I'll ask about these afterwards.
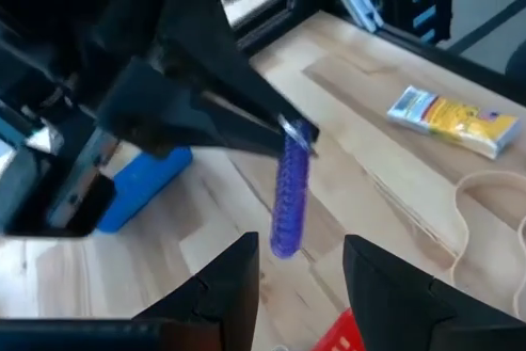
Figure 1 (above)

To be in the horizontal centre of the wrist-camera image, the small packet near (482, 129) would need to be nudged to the left.
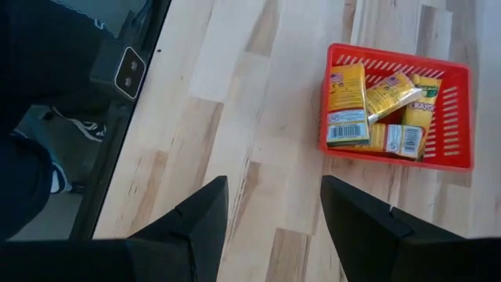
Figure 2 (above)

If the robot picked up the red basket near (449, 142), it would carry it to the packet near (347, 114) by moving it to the left in the frame.
